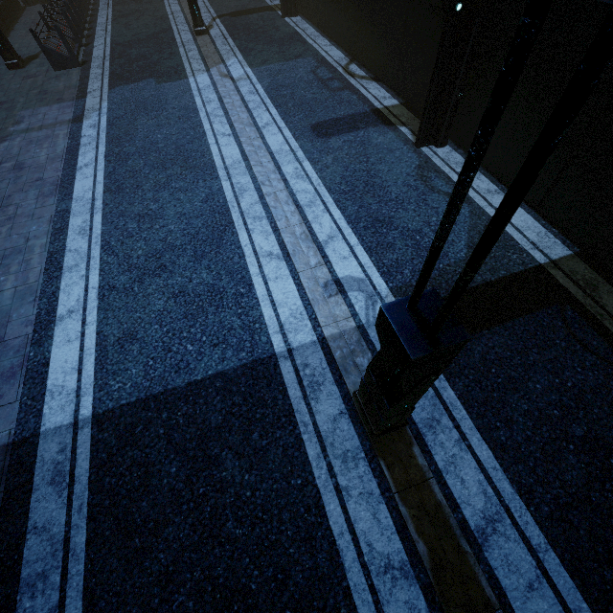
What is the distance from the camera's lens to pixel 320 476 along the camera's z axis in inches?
153

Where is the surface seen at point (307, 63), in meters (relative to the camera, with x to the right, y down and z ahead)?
(0.05, -8.86, 11.19)

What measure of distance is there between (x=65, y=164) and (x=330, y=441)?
32.2 feet

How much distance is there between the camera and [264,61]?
11508mm

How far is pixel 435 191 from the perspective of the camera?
6.86 m

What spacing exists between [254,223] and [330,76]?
7.51 meters

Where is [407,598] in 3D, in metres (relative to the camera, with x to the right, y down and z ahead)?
(1.07, 3.08, 3.24)

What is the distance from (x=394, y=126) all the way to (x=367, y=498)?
885 centimetres

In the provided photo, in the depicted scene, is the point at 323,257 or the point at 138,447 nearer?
the point at 138,447

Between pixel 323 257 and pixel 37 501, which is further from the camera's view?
pixel 323 257

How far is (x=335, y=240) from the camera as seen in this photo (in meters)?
6.17

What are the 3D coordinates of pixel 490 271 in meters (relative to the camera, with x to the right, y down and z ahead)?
(3.33, -0.63, 5.54)

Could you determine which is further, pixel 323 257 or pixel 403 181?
pixel 403 181

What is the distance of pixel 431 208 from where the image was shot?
6.55 m

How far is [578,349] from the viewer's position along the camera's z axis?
15.2 ft

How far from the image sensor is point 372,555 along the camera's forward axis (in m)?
3.44

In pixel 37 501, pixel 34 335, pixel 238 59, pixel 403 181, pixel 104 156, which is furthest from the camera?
pixel 238 59

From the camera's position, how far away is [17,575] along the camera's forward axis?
351cm

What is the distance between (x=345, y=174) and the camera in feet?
24.2

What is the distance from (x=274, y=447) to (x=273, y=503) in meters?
0.63

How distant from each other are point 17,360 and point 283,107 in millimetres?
9181

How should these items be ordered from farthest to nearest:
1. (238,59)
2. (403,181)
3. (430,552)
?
(238,59), (403,181), (430,552)

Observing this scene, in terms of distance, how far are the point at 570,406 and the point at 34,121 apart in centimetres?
1539
